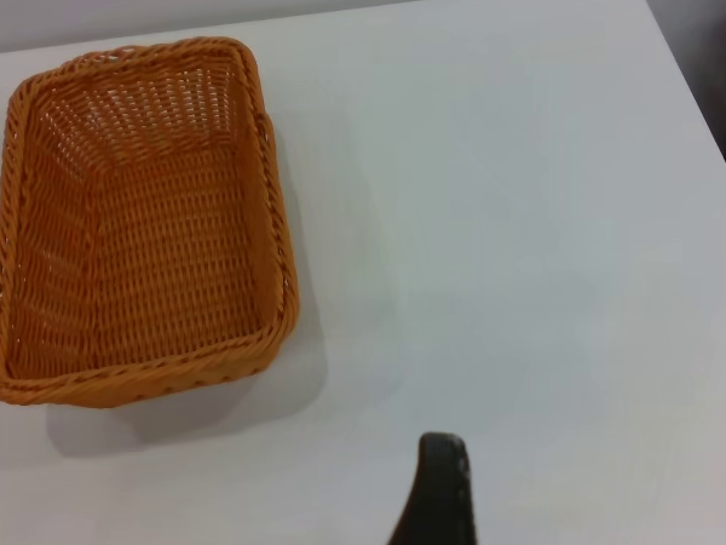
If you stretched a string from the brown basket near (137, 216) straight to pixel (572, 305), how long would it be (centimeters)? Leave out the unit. 35.6
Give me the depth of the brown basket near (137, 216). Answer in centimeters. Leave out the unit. 61.5
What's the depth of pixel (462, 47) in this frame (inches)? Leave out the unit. 27.6
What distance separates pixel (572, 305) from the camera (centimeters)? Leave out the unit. 53.9
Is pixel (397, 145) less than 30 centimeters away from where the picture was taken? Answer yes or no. no
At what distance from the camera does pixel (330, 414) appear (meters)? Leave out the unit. 0.511
